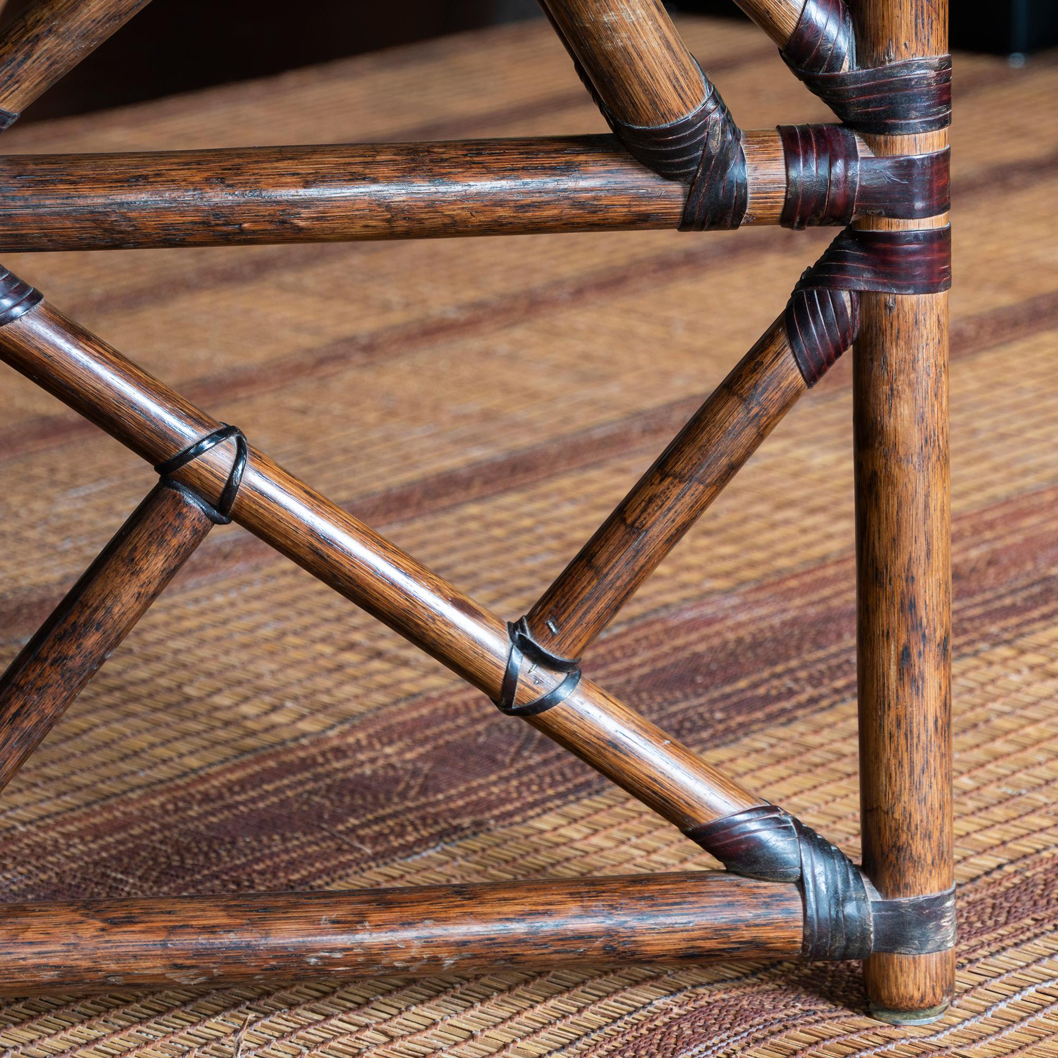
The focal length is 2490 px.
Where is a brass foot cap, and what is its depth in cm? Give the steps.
Pixel: (909, 1014)
Endpoints: (870, 1015), (947, 1011)
Size in pixels = √((947 - 870)² + (1015 - 1011)²) = 77 px
Physical size ≈ 3.1 cm
Depth = focal length · physical size / size in pixels = 2490 · 3.1 / 77 = 100.2 cm
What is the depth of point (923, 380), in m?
0.95
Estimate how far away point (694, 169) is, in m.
0.92
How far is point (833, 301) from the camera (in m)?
0.94
